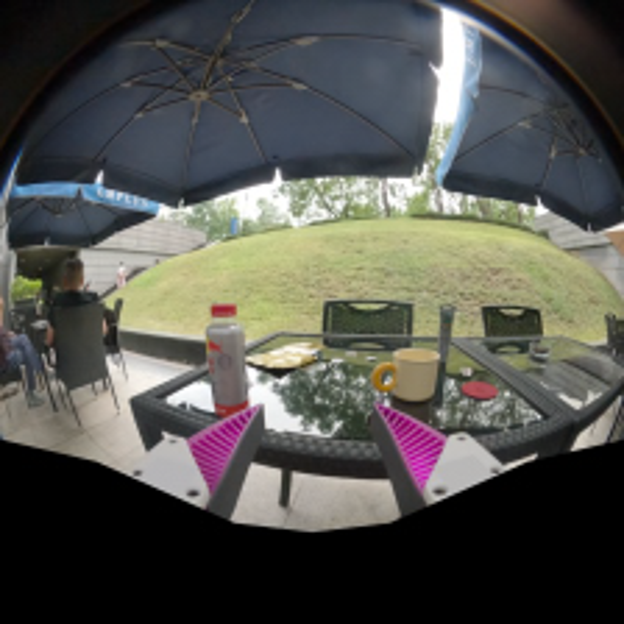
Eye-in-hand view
[request] How far is the spot at pixel (x=188, y=357) from where the picture was taken?
[reply] 9.3 feet.
[request] Give me the range from the camera to the spot at pixel (x=463, y=235).
[reply] 14.5 feet.
[request] Let me know how far beyond the spot at pixel (x=176, y=207) the spot at pixel (x=266, y=271) sits along the viewing direction.
[reply] 7.5 feet.
[request] From this vantage point, how far off is the spot at pixel (x=246, y=227)?
[reply] 17.6 feet.
